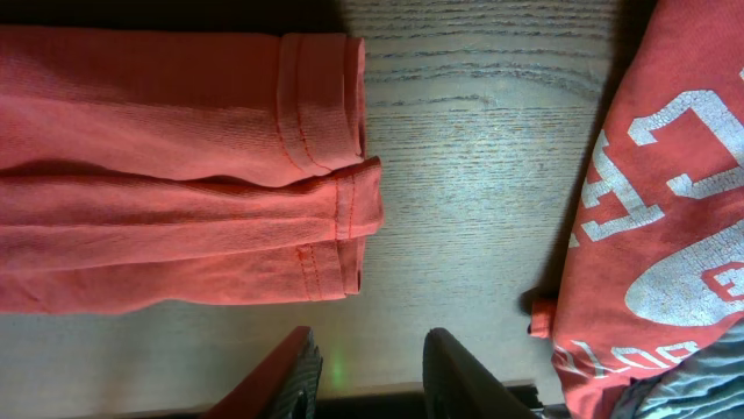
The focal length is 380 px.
<question>In this wrist-cam shot, is the red cloth at 190,180 on the left or the right side of the fingers?
[a] left
[b] right</question>
<answer>a</answer>
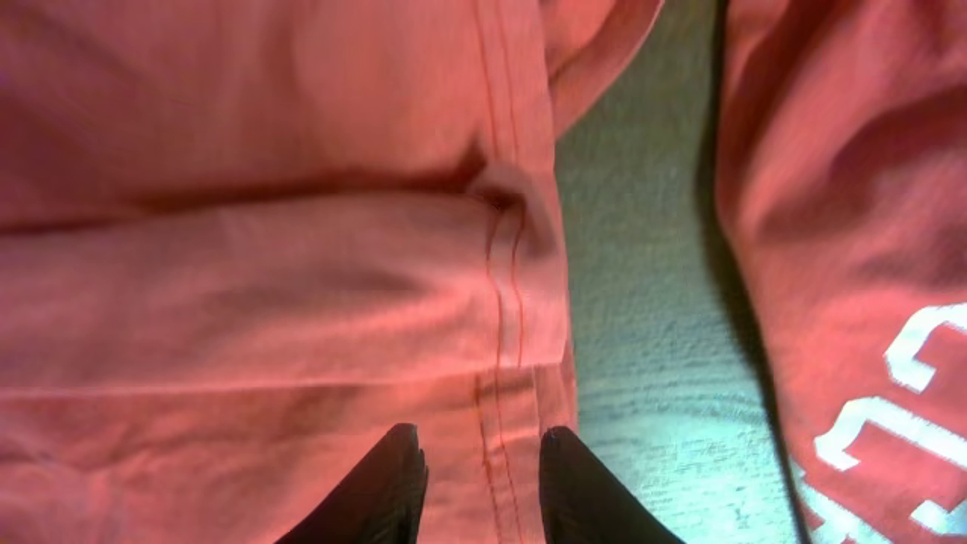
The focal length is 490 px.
<question>In this wrist-cam shot, is the red cloth at 843,129 on the left or the right side of the fingers?
[a] right
[b] left</question>
<answer>a</answer>
